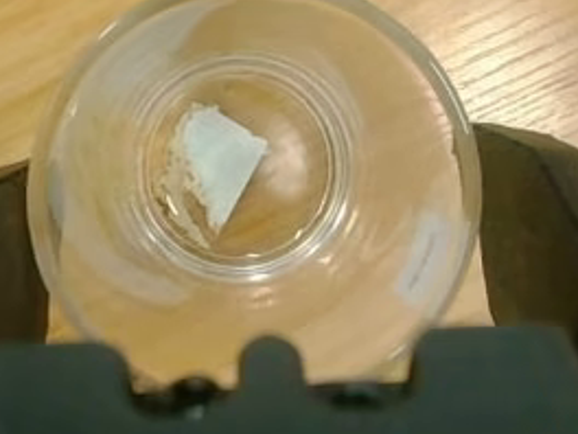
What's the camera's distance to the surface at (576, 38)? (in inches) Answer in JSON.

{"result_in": 7.4}

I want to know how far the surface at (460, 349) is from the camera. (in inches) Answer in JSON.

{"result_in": 2.3}

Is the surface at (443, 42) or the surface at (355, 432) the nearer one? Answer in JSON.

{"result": "surface at (355, 432)"}

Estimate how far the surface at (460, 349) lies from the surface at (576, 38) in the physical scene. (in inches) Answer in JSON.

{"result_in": 6.3}

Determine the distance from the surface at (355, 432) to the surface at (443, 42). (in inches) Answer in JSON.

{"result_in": 6.0}

